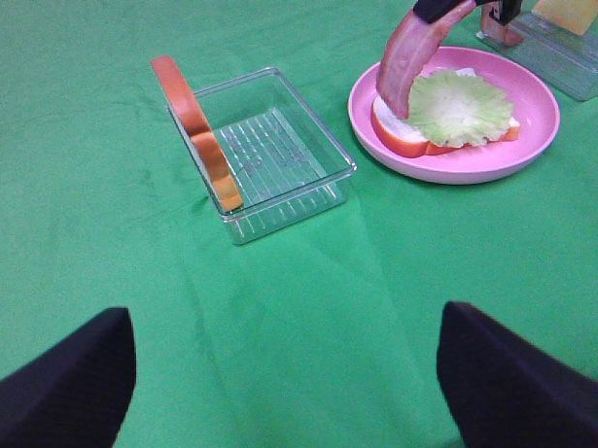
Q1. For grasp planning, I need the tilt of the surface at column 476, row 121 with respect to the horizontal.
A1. about 5 degrees

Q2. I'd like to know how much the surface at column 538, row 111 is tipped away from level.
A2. about 51 degrees

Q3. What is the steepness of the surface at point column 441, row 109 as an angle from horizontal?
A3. about 22 degrees

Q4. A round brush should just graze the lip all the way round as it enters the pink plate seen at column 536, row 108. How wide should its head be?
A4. about 0.20 m

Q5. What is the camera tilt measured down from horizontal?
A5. about 51 degrees

